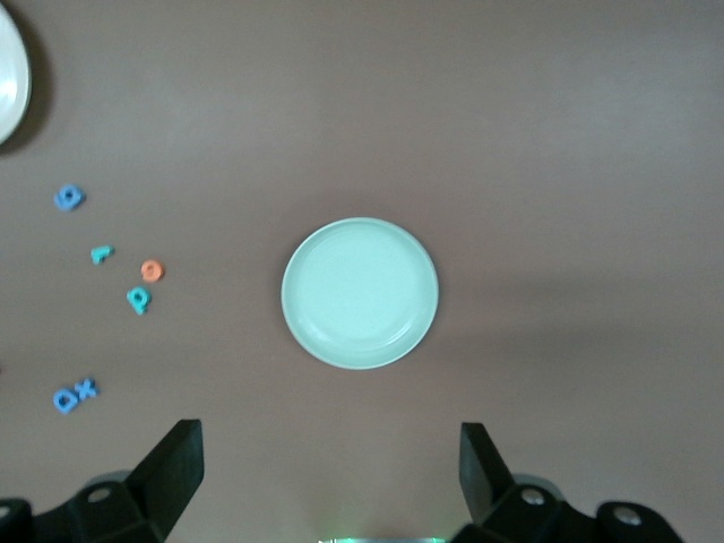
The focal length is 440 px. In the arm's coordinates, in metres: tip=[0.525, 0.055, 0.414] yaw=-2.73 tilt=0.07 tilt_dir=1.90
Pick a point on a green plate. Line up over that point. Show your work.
Green plate: at (360, 277)
Going straight down, the gripper lands at: (355, 262)
Error right in the picture ≈ 0.006 m
Error up in the picture ≈ -0.020 m
Picture right, in the arm's axes = (cos(yaw), sin(yaw)) = (cos(-2.73), sin(-2.73)) = (-0.916, -0.400)
Picture up, in the arm's axes = (-sin(yaw), cos(yaw)) = (0.400, -0.916)
Move = error right × picture right + error up × picture up = 0.006 × (-0.916, -0.400) + (-0.020) × (0.400, -0.916) = (-0.013, 0.016) m
Target = tip + move = (0.525, 0.055) + (-0.013, 0.016) = (0.512, 0.071) m
Length of the move = √((-0.013)² + 0.016²) = 0.021 m
Already lined up (within 0.02 m)? 0.021 ≥ 0.02, so no
